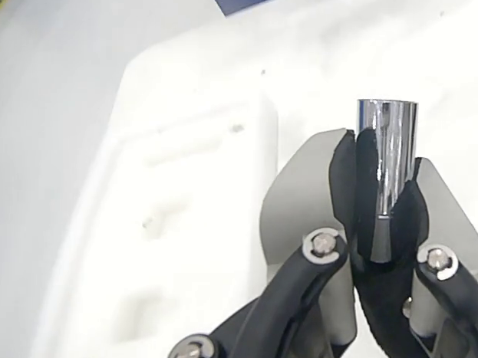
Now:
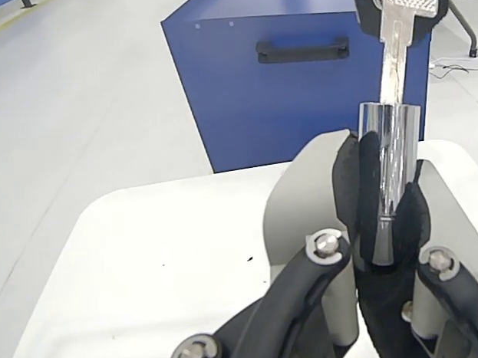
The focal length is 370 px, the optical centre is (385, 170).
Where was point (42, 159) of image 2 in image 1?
[104, 75]
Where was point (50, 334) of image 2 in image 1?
[115, 143]
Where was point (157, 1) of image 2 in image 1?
out of view
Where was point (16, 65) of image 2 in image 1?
[55, 0]
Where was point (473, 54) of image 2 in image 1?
out of view
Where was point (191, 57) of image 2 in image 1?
out of view
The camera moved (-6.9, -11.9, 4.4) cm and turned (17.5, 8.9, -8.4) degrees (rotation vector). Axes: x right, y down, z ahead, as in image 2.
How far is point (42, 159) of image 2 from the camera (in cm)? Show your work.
Same point in image 1: (104, 75)
Lens distortion: too large to triangulate
Depth ~ 162.6 cm
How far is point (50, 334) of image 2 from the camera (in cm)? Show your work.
Same point in image 1: (115, 143)
Lens distortion: too large to triangulate
Depth ~ 33.3 cm
